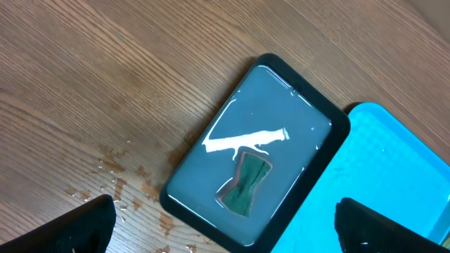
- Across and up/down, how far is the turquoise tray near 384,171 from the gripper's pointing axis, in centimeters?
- Right 29.0 cm, down 18.3 cm
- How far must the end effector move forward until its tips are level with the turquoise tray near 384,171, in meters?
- 0.266 m
